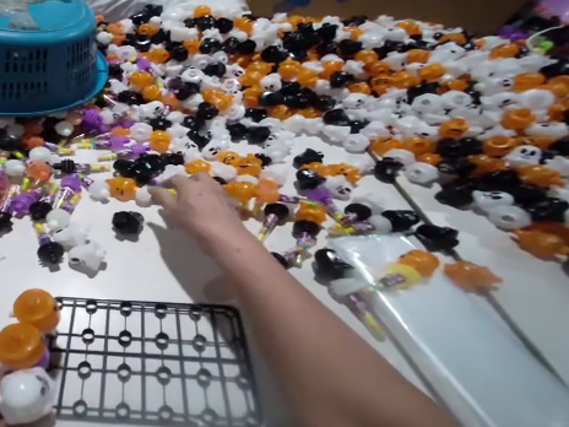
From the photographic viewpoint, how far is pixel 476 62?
0.854m

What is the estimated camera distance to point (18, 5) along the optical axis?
1.317ft

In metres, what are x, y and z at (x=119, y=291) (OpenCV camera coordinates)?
(-0.173, 0.120, 0.426)

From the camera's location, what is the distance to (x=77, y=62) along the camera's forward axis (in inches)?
19.17

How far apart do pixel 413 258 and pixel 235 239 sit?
0.260m

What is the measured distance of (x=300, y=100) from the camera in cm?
77.5

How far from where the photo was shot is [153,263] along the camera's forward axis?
47.7cm

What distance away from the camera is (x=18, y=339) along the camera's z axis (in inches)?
10.06

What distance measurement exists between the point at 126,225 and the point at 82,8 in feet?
1.455

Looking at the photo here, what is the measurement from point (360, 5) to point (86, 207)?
1.082m

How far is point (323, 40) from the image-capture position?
0.827 meters

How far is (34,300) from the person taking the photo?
0.276 meters

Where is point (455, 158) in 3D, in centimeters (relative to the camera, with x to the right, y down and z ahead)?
(24.2, -12.2, 76.6)

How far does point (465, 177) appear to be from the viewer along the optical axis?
758 millimetres

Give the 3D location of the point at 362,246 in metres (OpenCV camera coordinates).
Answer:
(0.084, 0.052, 0.604)
